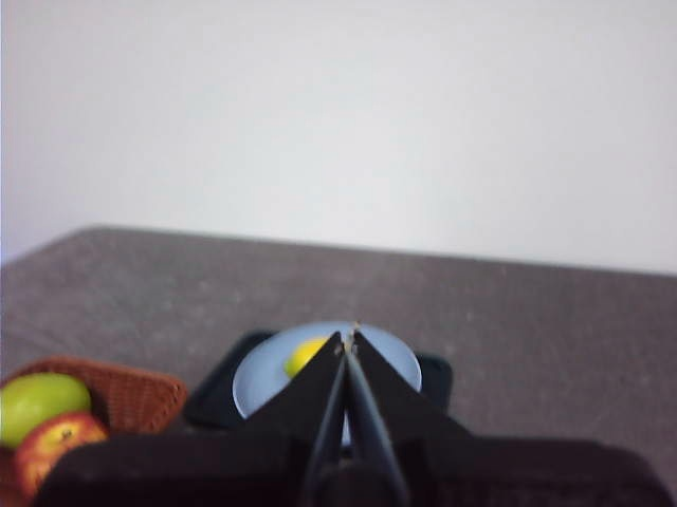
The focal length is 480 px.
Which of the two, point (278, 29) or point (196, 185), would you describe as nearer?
point (278, 29)

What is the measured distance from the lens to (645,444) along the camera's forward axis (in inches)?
17.49

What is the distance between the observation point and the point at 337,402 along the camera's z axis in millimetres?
104

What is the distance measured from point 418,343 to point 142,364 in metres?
0.343

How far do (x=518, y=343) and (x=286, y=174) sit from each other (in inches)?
19.44

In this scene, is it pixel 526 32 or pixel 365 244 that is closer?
pixel 526 32

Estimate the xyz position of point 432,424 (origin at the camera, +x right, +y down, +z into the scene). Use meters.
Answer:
(0.015, 0.030, 0.083)

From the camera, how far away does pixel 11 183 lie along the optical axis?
3.491ft

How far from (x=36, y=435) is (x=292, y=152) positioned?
58.1 cm

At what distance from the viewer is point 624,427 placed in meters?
0.464

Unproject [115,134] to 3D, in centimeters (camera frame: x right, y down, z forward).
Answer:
(-45.2, -23.0, 93.8)

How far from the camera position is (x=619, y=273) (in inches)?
28.88

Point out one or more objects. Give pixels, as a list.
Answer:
- plate (396, 363)

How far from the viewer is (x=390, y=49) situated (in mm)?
725

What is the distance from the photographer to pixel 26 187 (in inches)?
41.58

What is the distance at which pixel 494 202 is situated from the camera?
2.529 ft

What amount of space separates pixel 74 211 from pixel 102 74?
321 millimetres

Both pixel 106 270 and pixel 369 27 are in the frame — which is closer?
pixel 369 27
